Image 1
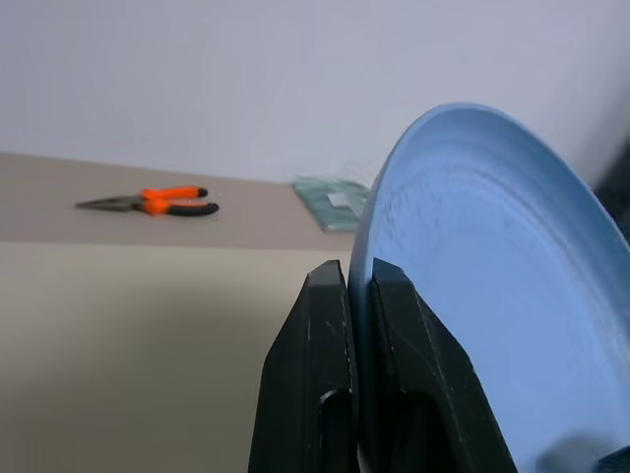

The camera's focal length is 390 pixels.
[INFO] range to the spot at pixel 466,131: 16cm
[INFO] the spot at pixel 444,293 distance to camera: 14cm
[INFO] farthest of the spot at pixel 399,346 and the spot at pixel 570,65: The spot at pixel 570,65
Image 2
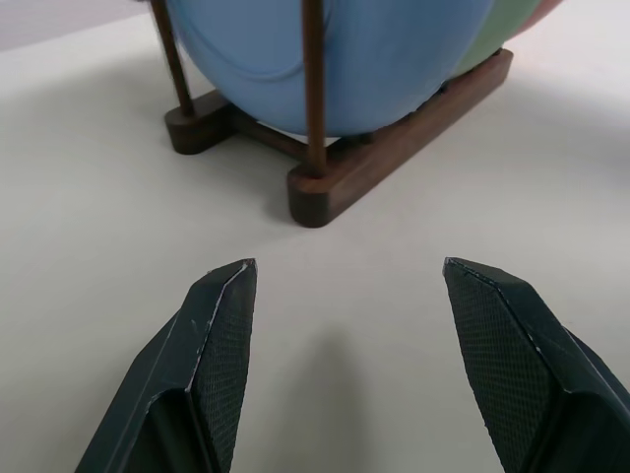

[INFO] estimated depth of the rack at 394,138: 20cm
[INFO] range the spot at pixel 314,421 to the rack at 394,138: 14cm
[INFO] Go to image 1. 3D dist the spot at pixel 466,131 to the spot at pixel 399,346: 13cm
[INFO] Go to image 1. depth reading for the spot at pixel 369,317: 8cm
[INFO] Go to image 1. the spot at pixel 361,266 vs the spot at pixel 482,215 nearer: The spot at pixel 361,266
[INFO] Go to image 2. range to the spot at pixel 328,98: 15cm
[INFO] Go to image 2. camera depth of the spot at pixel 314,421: 11cm
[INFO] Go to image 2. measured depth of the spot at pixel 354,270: 16cm
